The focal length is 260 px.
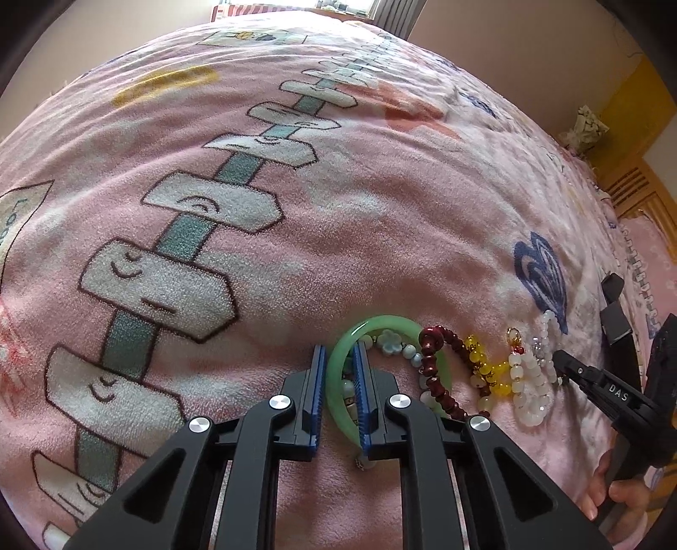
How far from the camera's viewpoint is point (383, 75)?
30.5 cm

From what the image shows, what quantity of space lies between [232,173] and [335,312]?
107mm

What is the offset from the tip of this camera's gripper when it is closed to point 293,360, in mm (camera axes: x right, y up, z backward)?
(-19, 4, 19)

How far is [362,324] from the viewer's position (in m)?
0.127

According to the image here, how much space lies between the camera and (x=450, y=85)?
17.46 inches

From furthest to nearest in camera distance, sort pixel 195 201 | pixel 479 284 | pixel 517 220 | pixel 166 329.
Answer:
1. pixel 517 220
2. pixel 479 284
3. pixel 195 201
4. pixel 166 329

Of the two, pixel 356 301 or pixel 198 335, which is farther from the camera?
pixel 356 301

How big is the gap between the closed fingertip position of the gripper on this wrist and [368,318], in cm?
2.7

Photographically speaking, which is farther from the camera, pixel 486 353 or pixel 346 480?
pixel 486 353

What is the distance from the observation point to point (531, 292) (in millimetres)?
193

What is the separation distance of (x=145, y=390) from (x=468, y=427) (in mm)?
120

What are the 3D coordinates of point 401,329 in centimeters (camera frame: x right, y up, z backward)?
(3.3, -2.0, -13.2)

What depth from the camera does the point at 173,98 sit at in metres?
0.155

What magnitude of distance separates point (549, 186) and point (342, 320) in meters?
0.527

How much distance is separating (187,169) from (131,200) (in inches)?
1.61

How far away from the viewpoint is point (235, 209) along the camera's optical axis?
13.0 centimetres

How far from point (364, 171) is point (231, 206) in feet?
0.324

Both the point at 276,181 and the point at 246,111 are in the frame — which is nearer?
the point at 276,181

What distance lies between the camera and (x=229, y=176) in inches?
5.53

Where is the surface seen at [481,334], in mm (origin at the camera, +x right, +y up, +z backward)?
(100, -29, -159)

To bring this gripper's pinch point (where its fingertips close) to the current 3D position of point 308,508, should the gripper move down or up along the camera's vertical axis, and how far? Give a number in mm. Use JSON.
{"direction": "down", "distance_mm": 62}

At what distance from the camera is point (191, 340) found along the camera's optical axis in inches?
3.80

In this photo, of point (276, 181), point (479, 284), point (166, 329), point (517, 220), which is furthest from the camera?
point (517, 220)

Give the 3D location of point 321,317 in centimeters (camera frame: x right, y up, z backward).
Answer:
(-0.7, -1.2, -12.3)

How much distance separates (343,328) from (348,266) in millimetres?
34

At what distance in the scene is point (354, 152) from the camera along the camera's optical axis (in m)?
0.183

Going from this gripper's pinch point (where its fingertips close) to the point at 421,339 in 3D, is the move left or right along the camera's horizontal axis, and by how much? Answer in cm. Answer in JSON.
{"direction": "right", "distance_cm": 4.5}
